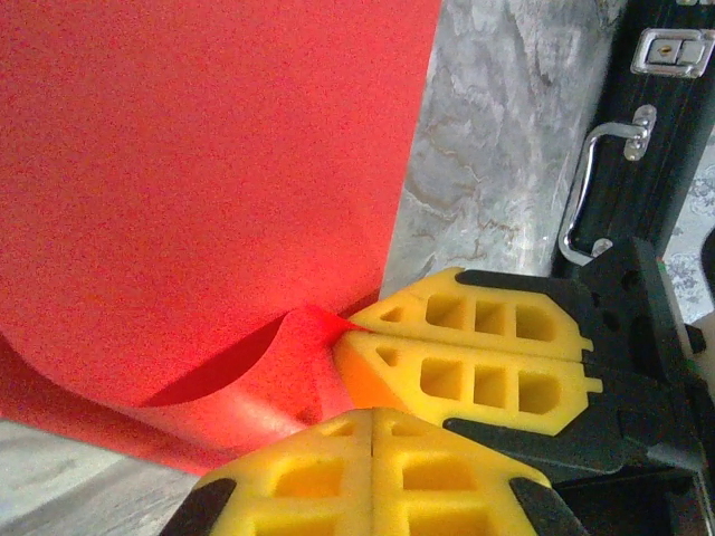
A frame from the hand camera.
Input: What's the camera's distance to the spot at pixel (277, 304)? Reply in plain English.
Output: The spot at pixel (277, 304) has a depth from the camera of 103 millimeters.
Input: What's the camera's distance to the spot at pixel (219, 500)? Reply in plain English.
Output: The spot at pixel (219, 500) has a depth from the camera of 59 millimeters.
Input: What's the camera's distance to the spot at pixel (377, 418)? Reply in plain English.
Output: The spot at pixel (377, 418) has a depth from the camera of 84 millimeters.
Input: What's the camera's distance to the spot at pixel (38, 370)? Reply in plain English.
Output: The spot at pixel (38, 370) has a depth from the camera of 64 millimeters.
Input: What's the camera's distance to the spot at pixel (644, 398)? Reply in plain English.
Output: The spot at pixel (644, 398) has a depth from the camera of 105 millimeters.
